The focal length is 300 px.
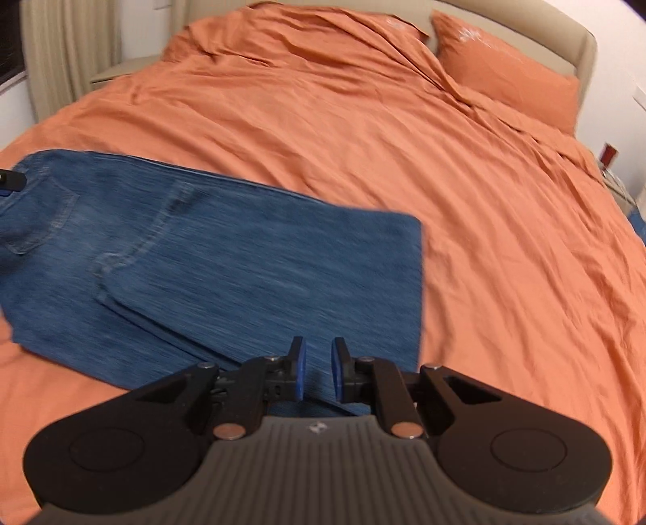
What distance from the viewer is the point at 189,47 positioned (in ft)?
2.46

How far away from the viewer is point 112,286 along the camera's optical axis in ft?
0.73

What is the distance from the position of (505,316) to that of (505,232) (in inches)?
5.55

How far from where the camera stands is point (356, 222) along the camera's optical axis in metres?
0.30

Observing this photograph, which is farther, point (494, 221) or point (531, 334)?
point (494, 221)

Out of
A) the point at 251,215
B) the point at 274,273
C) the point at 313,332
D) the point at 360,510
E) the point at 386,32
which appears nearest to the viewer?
the point at 360,510

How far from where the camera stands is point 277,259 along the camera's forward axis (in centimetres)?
27.3

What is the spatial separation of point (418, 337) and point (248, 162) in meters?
0.29

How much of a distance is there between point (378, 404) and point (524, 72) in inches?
47.39

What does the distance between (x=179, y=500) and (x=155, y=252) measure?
0.27m

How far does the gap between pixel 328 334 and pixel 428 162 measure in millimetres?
334

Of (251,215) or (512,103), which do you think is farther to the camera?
(512,103)

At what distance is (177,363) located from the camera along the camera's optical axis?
0.19 m

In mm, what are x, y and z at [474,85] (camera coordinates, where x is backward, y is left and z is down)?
(-762, -506, -619)

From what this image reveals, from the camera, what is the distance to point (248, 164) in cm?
36.4

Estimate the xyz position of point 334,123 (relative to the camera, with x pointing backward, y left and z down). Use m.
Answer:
(-0.471, -0.021, -0.254)

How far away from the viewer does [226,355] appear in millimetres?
204

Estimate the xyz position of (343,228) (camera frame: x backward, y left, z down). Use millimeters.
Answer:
(-297, -21, -43)

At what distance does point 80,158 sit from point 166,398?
41.7cm

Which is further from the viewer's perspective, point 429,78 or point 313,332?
point 429,78

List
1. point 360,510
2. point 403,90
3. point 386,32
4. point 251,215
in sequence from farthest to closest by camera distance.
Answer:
point 386,32
point 403,90
point 251,215
point 360,510

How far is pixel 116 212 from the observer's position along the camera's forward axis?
28.3 centimetres

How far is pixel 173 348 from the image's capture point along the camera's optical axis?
0.20 m
